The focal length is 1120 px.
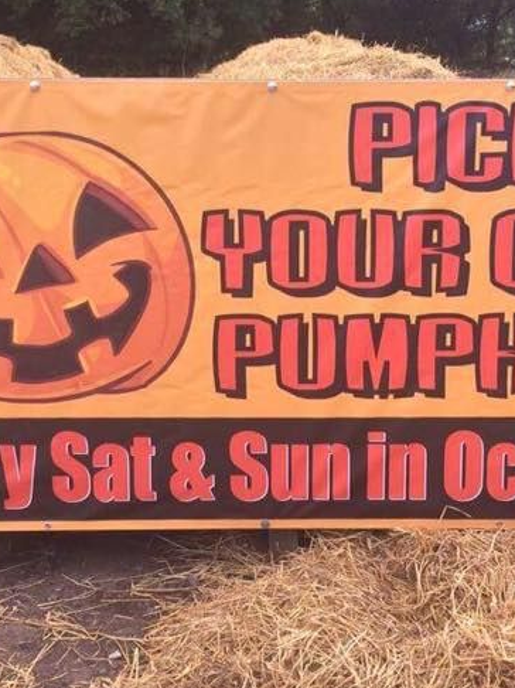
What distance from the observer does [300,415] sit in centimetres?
348

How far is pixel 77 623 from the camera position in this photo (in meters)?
3.42

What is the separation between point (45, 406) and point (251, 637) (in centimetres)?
95

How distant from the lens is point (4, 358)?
3.46 metres

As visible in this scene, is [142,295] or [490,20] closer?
[142,295]

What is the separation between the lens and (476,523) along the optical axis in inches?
138

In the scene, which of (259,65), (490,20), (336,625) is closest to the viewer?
(336,625)

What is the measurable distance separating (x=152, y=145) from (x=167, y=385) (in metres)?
0.74

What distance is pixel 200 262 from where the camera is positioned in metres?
3.42

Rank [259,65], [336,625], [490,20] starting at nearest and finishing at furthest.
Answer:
1. [336,625]
2. [259,65]
3. [490,20]

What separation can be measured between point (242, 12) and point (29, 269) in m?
27.3

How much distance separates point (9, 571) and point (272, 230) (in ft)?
4.72

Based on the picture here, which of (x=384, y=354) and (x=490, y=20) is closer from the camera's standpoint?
(x=384, y=354)

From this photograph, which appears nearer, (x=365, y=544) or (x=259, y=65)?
(x=365, y=544)

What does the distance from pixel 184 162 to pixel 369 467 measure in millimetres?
1103

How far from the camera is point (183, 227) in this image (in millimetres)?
3400

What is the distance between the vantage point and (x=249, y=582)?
3490 millimetres

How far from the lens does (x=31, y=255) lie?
134 inches

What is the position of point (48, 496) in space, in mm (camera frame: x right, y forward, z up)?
(-652, 3559, -473)

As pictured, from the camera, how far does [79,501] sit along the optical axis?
11.7 ft

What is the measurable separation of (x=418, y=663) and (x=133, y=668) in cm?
78

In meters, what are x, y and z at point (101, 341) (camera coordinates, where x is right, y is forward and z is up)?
(-0.48, 3.46, 0.01)

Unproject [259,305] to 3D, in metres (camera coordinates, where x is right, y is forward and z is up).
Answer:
(0.01, 3.43, 0.12)
